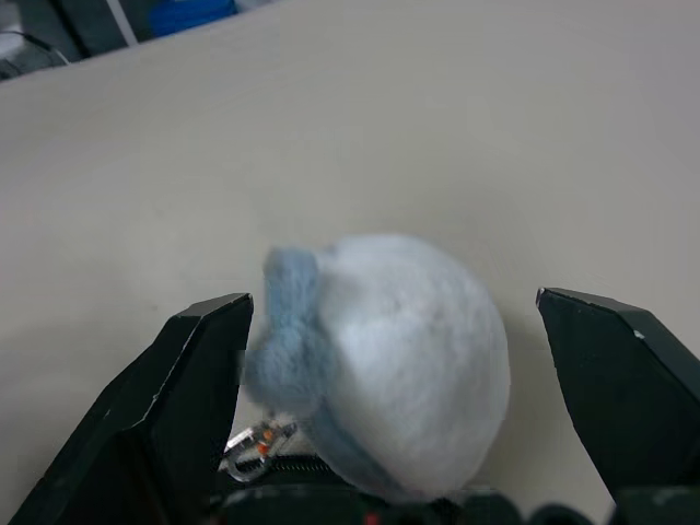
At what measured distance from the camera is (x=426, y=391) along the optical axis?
0.310 ft

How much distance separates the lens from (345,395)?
0.090 meters

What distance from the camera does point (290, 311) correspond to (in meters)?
0.092

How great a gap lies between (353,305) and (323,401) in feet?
0.070

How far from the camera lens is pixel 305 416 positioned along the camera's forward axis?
0.303 ft

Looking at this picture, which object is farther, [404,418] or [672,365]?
[404,418]

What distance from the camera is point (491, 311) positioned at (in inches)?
4.51

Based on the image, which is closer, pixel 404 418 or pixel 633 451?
pixel 633 451

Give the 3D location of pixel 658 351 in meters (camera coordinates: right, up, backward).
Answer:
(0.049, -0.014, -0.068)

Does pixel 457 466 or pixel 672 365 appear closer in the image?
pixel 672 365

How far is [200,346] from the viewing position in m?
0.073

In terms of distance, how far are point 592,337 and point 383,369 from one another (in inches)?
1.62

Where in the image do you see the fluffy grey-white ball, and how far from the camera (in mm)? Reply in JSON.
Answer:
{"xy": [394, 356], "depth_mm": 92}

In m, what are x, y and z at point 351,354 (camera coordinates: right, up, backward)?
(0.001, -0.019, -0.090)

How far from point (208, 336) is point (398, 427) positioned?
0.148 ft

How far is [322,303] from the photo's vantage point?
9.3 cm

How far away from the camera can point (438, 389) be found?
0.315ft

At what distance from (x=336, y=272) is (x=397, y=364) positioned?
2.5 cm
